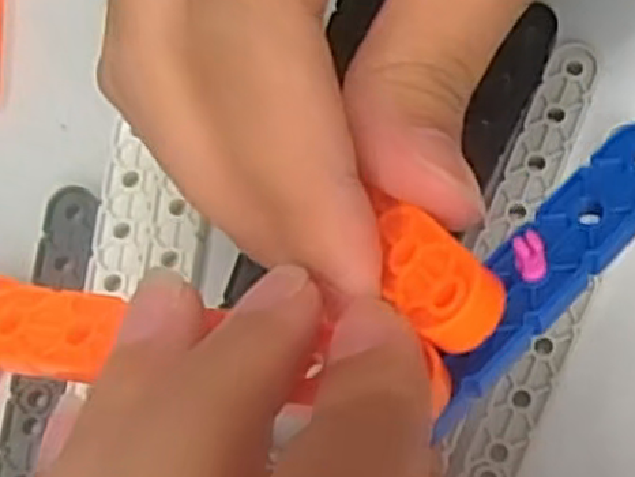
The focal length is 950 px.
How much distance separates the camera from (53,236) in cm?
23.5

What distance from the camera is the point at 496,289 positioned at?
0.12 m

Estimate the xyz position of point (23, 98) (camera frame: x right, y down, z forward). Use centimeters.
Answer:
(-7.1, -3.4, 25.3)

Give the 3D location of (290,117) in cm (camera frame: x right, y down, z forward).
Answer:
(-0.3, -1.5, 12.5)

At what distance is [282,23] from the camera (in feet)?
0.41

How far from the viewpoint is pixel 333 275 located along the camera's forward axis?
12.9 cm

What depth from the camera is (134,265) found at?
0.528 ft

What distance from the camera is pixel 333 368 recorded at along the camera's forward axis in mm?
114

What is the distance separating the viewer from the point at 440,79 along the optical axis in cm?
14.5

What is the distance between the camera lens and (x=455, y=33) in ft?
0.47

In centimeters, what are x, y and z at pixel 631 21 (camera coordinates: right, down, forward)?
(7.6, -5.3, 22.6)

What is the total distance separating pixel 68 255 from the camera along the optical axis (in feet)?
0.77
